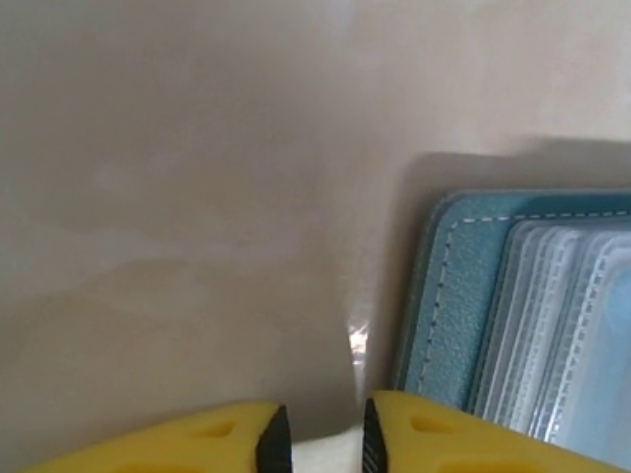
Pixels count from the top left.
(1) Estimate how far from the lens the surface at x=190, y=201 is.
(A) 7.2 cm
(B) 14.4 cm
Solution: (A)
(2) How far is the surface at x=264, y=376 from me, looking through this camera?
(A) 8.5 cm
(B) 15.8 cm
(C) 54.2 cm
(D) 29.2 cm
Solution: (A)
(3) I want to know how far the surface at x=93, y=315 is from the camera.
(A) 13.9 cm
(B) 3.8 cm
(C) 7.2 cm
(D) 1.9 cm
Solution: (C)
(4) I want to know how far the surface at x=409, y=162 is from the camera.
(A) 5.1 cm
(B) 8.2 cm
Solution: (B)
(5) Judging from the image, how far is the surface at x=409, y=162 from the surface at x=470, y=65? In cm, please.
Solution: 1.4 cm
